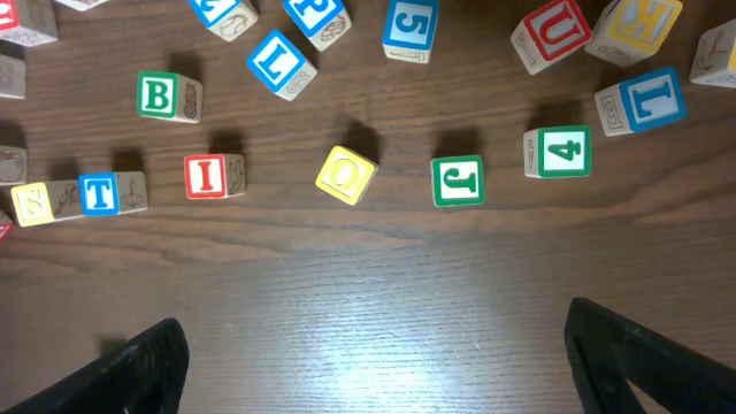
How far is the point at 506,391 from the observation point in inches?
10.67

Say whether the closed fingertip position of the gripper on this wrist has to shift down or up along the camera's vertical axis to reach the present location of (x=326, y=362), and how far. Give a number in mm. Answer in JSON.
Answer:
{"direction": "down", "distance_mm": 87}

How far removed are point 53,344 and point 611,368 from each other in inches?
16.26

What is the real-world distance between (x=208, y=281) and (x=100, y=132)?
14.6 cm

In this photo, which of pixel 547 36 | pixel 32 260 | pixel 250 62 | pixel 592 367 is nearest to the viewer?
pixel 592 367

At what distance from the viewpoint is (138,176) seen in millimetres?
283

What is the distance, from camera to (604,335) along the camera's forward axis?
7.9 cm

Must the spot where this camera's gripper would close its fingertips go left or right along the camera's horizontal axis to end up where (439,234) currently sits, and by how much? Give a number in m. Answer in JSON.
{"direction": "right", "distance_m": 0.054}

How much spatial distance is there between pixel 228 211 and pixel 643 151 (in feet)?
0.96

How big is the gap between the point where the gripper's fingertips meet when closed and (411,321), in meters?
0.19

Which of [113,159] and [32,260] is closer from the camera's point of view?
[113,159]

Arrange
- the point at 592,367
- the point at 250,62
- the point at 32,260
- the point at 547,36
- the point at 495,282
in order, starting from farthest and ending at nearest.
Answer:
the point at 32,260
the point at 495,282
the point at 250,62
the point at 547,36
the point at 592,367

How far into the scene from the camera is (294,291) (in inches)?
11.23

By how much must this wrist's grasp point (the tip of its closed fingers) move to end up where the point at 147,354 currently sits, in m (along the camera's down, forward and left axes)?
(-0.003, -0.015, 0.047)

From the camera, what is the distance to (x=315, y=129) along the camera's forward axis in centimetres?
27.0

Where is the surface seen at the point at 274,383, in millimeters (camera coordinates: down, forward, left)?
(142, 296, 72)

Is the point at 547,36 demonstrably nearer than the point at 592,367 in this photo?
No

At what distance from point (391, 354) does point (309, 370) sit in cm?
6.6

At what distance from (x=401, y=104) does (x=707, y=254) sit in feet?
0.74

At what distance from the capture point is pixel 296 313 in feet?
0.94

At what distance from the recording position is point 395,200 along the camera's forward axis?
0.27m

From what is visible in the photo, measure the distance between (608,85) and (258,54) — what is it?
9.00 inches

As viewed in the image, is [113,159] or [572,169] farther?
[113,159]

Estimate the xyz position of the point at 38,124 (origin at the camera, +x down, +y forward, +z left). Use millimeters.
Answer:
(-65, 300, 265)

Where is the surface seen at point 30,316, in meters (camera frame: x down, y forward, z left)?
(0.097, 0.321, 0.290)

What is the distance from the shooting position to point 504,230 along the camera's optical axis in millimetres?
260

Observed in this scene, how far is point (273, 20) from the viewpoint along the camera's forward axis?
26.4 centimetres
